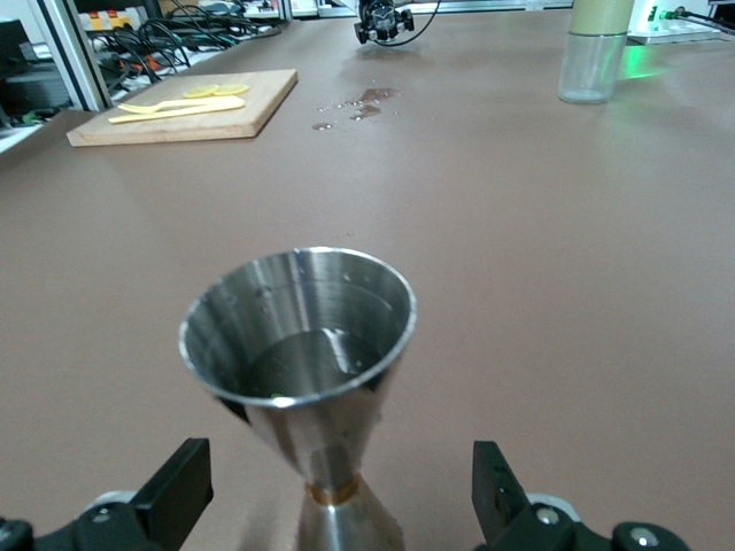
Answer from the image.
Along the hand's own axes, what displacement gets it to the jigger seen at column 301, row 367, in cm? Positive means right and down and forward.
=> (-0.7, -4.4, -4.8)
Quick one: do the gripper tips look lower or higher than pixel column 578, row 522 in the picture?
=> higher
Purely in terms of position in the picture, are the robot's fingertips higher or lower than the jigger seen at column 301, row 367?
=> lower
